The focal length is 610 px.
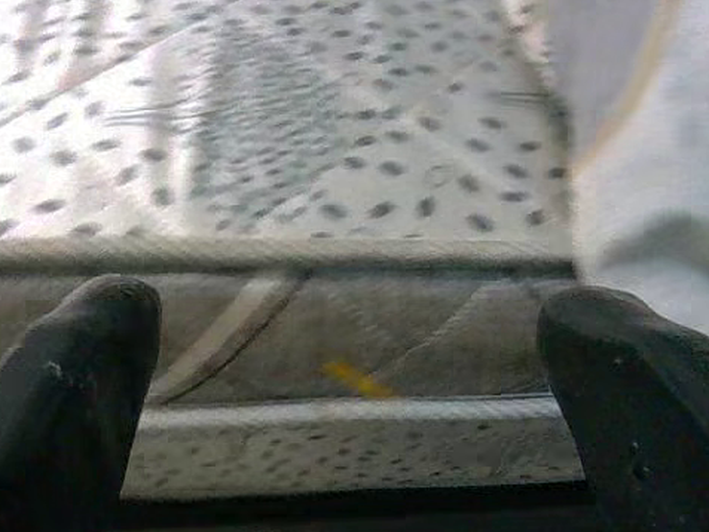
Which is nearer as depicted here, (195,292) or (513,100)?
(195,292)

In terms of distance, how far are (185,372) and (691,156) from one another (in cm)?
17.9

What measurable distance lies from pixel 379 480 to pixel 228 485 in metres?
0.085

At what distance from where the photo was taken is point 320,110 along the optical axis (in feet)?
0.799

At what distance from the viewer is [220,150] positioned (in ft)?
0.740

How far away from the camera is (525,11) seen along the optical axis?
308mm

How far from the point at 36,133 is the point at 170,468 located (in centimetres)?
17.0

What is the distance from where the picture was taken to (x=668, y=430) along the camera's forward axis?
7.0 centimetres

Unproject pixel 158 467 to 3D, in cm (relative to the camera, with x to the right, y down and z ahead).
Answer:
(-9.6, 9.9, 28.9)

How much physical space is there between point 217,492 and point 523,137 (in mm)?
245

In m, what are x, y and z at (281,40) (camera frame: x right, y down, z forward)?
(-0.033, -0.100, 0.267)

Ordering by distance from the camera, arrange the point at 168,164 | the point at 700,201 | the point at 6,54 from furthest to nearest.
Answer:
1. the point at 6,54
2. the point at 168,164
3. the point at 700,201

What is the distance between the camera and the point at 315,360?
0.220m

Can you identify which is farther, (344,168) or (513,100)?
(513,100)

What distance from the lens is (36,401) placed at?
0.202 ft

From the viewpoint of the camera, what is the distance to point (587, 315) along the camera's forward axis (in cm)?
9.1

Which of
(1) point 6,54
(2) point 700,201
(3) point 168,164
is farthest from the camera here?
(1) point 6,54

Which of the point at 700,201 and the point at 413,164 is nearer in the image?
the point at 700,201

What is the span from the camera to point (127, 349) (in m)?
0.084

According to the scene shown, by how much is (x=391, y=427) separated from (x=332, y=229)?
0.342ft

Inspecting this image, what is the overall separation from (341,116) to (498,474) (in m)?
0.229

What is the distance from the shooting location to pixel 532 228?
0.221 meters

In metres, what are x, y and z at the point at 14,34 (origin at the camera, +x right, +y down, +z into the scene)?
(-0.148, -0.101, 0.254)
